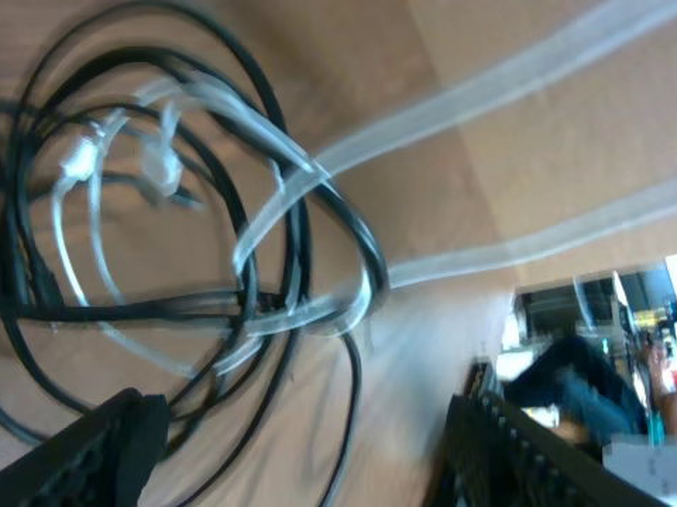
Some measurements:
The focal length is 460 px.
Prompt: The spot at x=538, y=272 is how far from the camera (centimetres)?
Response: approximately 94.9 centimetres

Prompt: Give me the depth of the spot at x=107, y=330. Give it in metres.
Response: approximately 0.240 metres

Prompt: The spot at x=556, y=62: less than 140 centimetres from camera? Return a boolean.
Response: true

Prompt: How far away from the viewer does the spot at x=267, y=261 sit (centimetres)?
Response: approximately 35.9 centimetres

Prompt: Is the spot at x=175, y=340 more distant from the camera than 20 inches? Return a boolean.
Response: false

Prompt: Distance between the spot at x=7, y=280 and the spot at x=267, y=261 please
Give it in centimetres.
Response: approximately 18.5 centimetres

